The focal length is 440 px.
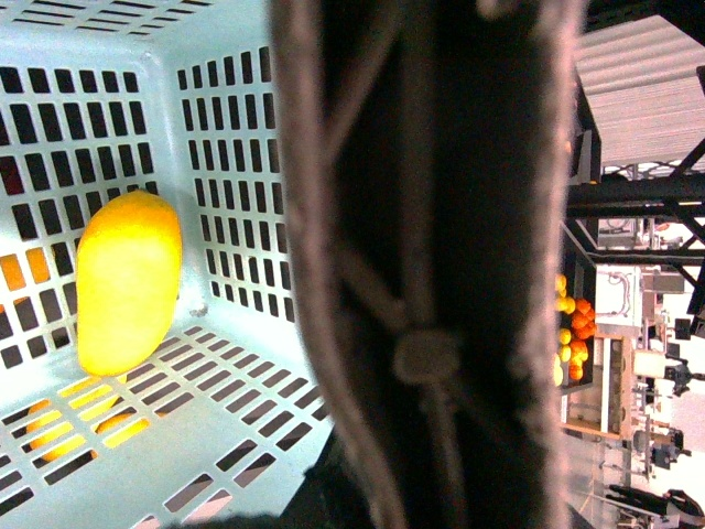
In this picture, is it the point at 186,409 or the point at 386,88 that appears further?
the point at 186,409

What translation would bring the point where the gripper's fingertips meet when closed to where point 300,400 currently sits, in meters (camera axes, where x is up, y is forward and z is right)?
(-0.061, 0.168, -0.042)

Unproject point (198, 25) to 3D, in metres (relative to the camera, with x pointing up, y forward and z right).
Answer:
(0.139, 0.249, -0.088)

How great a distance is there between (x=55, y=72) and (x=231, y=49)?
0.100 m

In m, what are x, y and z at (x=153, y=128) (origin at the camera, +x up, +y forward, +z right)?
(0.096, 0.296, -0.135)

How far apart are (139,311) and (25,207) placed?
8.6 cm

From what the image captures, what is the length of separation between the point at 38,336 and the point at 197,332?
0.359 feet

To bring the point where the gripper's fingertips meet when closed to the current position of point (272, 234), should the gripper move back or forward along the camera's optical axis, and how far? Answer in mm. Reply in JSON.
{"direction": "forward", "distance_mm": 181}

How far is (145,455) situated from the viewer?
0.233m

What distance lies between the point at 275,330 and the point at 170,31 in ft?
0.648

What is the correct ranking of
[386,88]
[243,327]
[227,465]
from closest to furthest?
[386,88], [227,465], [243,327]

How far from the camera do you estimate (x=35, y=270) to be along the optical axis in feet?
0.865

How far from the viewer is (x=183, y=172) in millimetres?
311

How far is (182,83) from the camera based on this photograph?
0.286 meters

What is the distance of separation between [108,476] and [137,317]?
90 mm

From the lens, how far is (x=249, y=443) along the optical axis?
0.794ft

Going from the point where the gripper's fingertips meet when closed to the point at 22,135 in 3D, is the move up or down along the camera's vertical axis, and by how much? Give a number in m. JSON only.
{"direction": "up", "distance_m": 0.094}

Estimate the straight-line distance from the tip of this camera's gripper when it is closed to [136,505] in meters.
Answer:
0.181

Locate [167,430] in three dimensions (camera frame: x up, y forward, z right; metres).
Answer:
(-0.091, 0.249, -0.105)

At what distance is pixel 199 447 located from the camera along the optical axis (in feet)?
0.785

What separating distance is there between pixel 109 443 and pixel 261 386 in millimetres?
89

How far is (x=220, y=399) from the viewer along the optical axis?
10.68 inches

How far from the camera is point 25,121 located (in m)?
0.243

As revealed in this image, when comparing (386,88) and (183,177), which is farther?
(183,177)

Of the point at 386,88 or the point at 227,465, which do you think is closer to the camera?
the point at 386,88

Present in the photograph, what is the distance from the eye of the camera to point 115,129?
279 millimetres

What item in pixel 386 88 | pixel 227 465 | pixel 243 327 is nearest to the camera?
pixel 386 88
